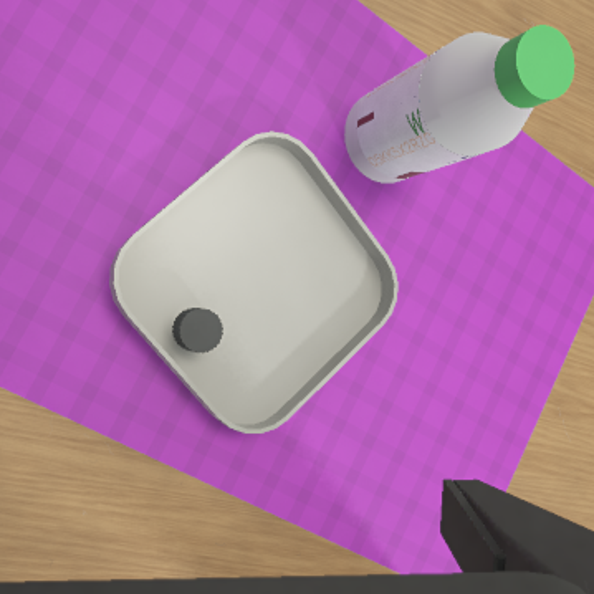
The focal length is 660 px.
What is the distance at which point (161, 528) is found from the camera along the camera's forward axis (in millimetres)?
346

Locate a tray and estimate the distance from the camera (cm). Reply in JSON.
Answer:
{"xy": [260, 282], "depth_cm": 36.5}

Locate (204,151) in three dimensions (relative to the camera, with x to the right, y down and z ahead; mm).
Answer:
(-50, -78, 357)

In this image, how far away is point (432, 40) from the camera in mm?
417

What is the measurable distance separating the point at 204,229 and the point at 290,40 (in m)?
0.12

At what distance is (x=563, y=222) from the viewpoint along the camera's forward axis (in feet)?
1.49

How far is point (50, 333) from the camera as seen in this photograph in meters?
0.32

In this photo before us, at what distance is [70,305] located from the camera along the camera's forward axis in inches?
12.88

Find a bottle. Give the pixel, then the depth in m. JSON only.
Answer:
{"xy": [457, 103], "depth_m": 0.306}

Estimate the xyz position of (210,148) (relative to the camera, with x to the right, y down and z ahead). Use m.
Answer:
(-0.047, -0.080, 0.358)

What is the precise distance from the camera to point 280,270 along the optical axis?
1.214 ft

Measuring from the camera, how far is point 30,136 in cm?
32.1

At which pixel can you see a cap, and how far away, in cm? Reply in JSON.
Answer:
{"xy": [197, 330], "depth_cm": 33.3}

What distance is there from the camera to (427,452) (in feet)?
1.35

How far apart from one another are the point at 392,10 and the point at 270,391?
0.774ft
